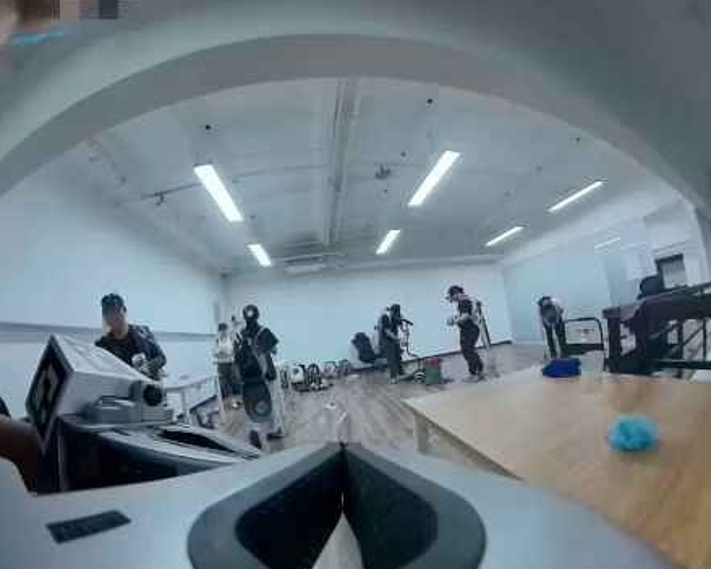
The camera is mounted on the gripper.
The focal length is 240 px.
Does the spot at (514, 174) appear closer to the camera than the spot at (366, 359) in this picture? Format: JSON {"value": true}
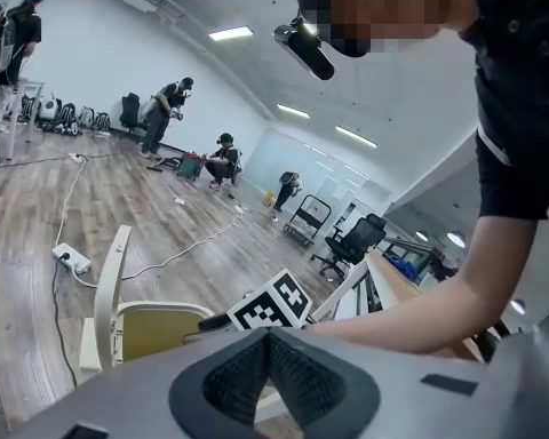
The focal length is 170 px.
Does the spot at (136, 143) appear closer to the camera than the spot at (307, 175) in this picture? Format: JSON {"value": true}
